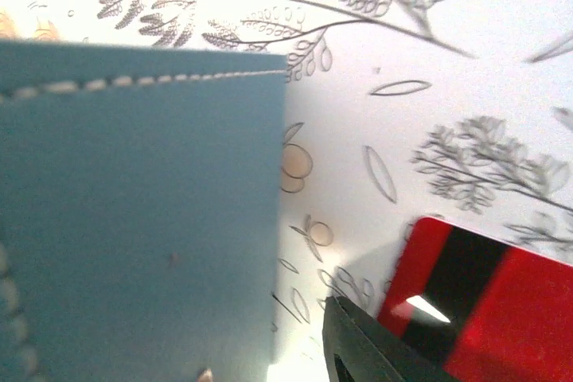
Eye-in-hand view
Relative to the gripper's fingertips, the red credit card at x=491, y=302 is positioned five centimetres right, two centimetres up and two centimetres back.
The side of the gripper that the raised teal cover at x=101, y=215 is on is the left.
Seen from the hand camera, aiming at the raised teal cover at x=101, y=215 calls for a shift up.
